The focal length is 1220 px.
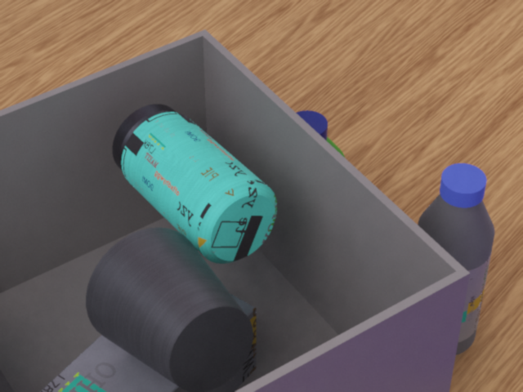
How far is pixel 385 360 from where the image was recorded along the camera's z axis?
74.4 centimetres

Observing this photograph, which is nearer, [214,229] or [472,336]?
[214,229]

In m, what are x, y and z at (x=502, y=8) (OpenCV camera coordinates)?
(0.242, -0.189, 1.231)

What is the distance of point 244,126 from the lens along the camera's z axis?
0.915 meters

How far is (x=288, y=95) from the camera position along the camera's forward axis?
1.131 metres

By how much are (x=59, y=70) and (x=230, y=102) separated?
0.296 m

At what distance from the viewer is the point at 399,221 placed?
30.58 inches

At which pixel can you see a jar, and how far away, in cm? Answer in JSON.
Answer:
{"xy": [194, 183], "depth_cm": 80.7}

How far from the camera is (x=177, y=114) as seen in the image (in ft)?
2.849

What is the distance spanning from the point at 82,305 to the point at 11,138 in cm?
15.2

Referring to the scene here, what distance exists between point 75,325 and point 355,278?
8.70 inches

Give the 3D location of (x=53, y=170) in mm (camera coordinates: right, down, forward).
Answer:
(-154, -19, 907)

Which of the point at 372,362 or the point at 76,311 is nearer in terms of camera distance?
the point at 372,362

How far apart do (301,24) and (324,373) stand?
0.571 metres

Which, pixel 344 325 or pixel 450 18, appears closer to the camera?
pixel 344 325

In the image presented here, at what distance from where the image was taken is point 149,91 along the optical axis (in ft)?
3.007

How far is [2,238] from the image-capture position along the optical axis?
0.918m

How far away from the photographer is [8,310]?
93.9 centimetres
